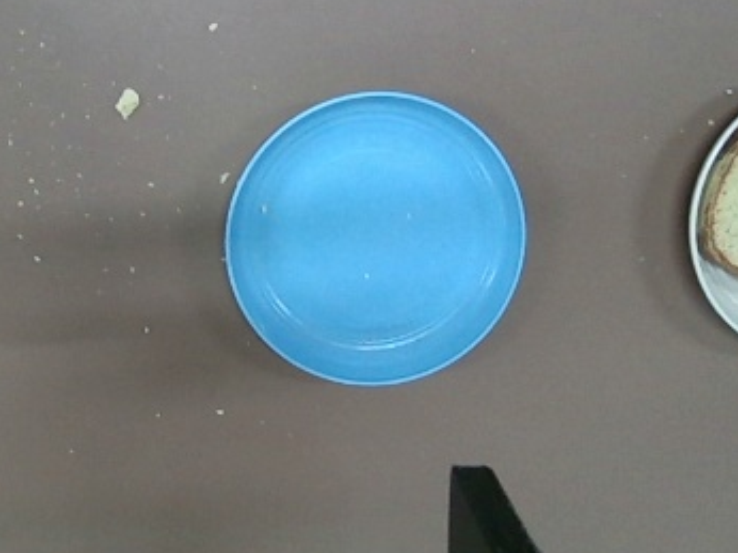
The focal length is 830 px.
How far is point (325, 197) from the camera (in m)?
0.558
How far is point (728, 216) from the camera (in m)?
0.550
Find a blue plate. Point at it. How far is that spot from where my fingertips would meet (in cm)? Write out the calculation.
Where the fingertips would meet: pixel (208, 484), depth ~ 16.4 cm
Blue plate: pixel (374, 227), depth ~ 56.2 cm
Ahead = object depth - fingertip depth = 56.2 - 16.4 = 39.8 cm
Right of the fingertips ~ 8.7 cm
Down from the fingertips ~ -2.4 cm
Distance = sqrt(ahead**2 + right**2 + down**2) = sqrt(39.8**2 + 8.7**2 + (-2.4)**2) = 40.8 cm
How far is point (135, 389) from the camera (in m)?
0.582
